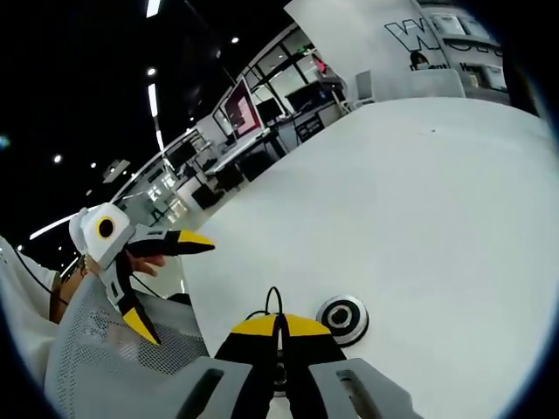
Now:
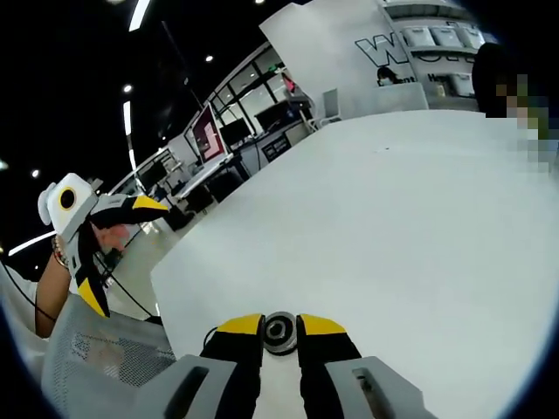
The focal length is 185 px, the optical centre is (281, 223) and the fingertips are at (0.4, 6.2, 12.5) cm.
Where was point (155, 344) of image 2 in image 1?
[182, 326]
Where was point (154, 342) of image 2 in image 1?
[180, 325]
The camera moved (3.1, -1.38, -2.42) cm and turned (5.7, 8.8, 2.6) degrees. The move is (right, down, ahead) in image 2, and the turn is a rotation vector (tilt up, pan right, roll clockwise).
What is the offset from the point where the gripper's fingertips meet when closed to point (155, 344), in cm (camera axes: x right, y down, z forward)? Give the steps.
In image 1: (182, 326)
Lens distortion: too large to triangulate
Depth by eye ≈ 20.0 cm
Right of the camera ≈ -20.3 cm
Down from the camera ≈ 19.7 cm
From the fingertips = (right, down, depth) − fingertips = (-20.3, 19.7, 20.0) − (0.4, 6.2, 12.5) = (-20.7, 13.5, 7.5) cm
Between the fingers? no
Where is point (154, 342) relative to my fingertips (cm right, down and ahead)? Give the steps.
In image 1: (180, 325)
Lens distortion: too large to triangulate
Depth by eye ≈ 20.1 cm
Right of the camera ≈ -20.7 cm
Down from the camera ≈ 19.5 cm
From the fingertips = (right, down, depth) − fingertips = (-20.7, 19.5, 20.1) − (0.4, 6.2, 12.5) = (-21.1, 13.3, 7.6) cm
Between the fingers? no
